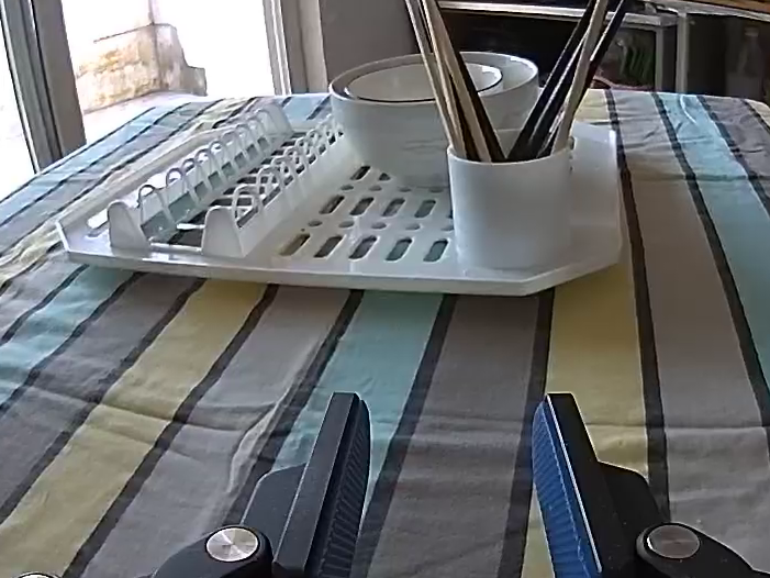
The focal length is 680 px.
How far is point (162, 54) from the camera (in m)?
3.716
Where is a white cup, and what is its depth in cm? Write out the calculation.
Pixel: (508, 209)
Edge pixels: (453, 213), (570, 204)
Span in the image = sqrt((570 - 453)^2 + (213 - 204)^2) = 117 px
Actual span: about 6.4 cm
Depth = focal length * actual span / span in the image = 680 * 6.4 / 117 = 37.2 cm
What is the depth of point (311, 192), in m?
0.499
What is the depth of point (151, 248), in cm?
41.8
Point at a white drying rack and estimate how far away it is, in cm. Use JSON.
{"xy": [355, 219], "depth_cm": 45.4}
